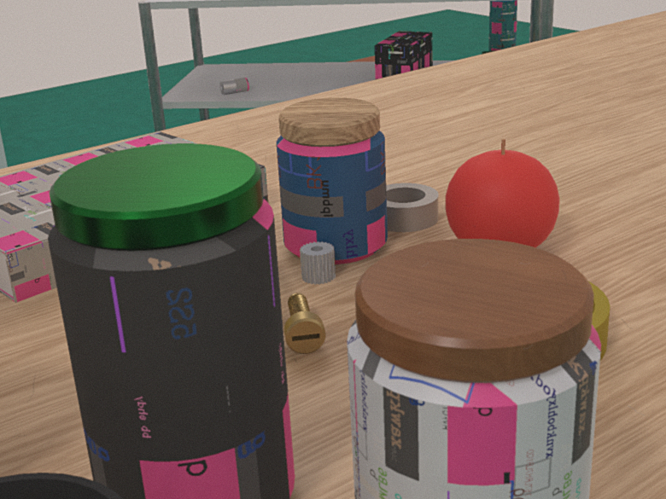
Comparing the jar at (x=473, y=376) and the bolt at (x=303, y=327), the smaller distance from the camera belongs to the jar.
Comparing pixel (x=372, y=194) and pixel (x=446, y=478), the smaller distance from the camera belongs to pixel (x=446, y=478).
Comparing pixel (x=415, y=176) and pixel (x=591, y=356), the smaller distance from the camera belongs to pixel (x=591, y=356).
Comparing pixel (x=21, y=182) and pixel (x=417, y=274), the smaller distance from the camera belongs to pixel (x=417, y=274).
The image puts pixel (x=359, y=120) at a depth of 59.9 cm.
The distance from the bolt at (x=303, y=327) to the jar at (x=473, y=376) is 25.2 cm.
Measured point to point, pixel (x=591, y=356) and pixel (x=359, y=120) are 33.2 cm apart.
